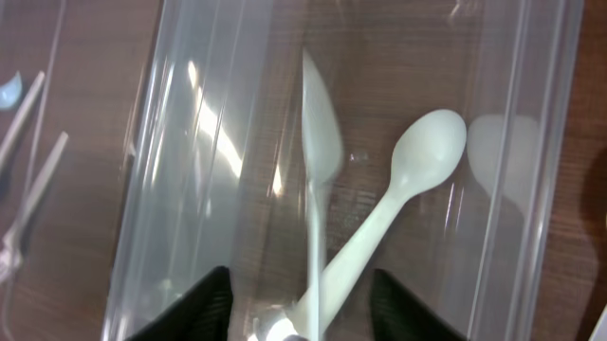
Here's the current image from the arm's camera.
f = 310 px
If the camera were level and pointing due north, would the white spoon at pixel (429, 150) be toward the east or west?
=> East.
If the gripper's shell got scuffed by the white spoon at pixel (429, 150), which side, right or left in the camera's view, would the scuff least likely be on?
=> Left.
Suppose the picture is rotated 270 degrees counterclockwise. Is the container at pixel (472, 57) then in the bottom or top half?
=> Bottom.
